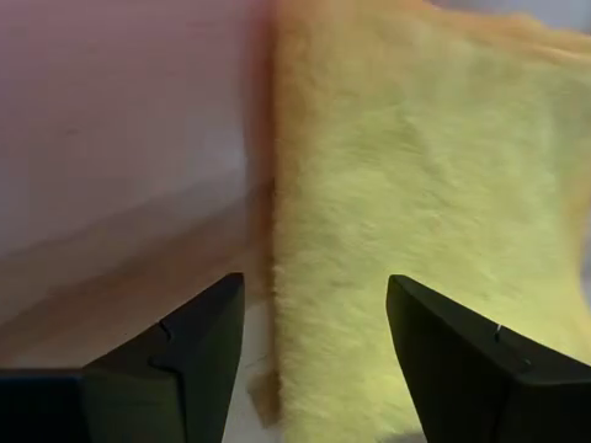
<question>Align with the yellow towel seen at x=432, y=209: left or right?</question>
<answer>Right, no doubt.</answer>
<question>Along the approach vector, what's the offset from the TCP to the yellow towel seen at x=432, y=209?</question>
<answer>About 5 centimetres.</answer>
